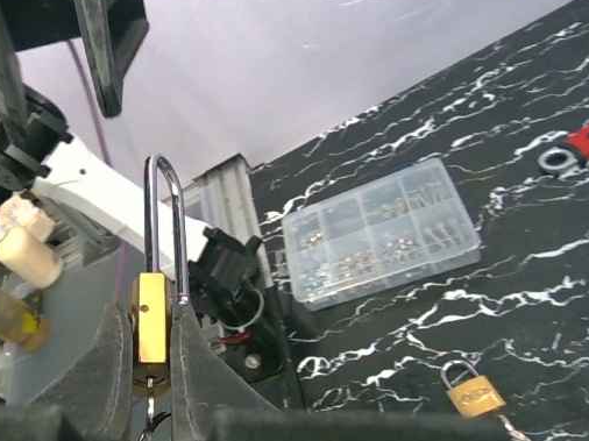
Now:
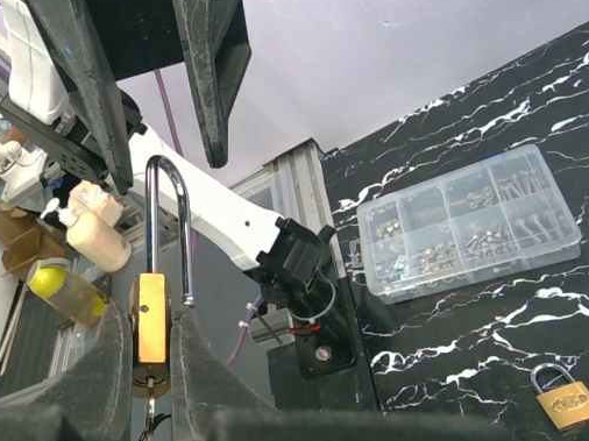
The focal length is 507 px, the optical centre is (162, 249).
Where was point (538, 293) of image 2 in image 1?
[445, 296]
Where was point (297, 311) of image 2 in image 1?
[227, 320]
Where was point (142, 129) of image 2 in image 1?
[68, 138]
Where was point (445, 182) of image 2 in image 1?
[361, 193]
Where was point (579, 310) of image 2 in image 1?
[480, 309]
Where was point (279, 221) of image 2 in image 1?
[207, 230]
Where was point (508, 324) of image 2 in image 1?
[420, 325]
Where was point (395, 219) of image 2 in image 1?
[317, 229]
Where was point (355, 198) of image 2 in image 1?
[281, 210]
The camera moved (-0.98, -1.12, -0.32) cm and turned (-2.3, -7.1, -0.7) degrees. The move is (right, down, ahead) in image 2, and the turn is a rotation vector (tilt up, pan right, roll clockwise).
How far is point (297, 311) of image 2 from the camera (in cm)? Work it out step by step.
Match in image 1: (227, 320)
Lens distortion: small
With the camera's turn undone = (227, 320) rotated by (2.3, 7.1, 0.7) degrees = (291, 302)
Disparity in y = 302 - 311 = -9 px, too small to triangulate
Estimated depth ~ 60.8 cm
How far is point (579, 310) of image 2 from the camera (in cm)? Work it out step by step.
Match in image 1: (480, 309)
Lens distortion: small
With the camera's turn undone = (480, 309) rotated by (2.3, 7.1, 0.7) degrees = (573, 298)
Disparity in y = 298 - 310 = -12 px
Pixels from centre = 298 - 249 = 49 px
Depth = (focal length * move down - pixels from centre * move ahead) / disparity = (507 * (-1.12) - 49 * (-0.32)) / (-12) = (-567.84 - (-15.68)) / (-12) = -552.16 / (-12) = 46.0 cm
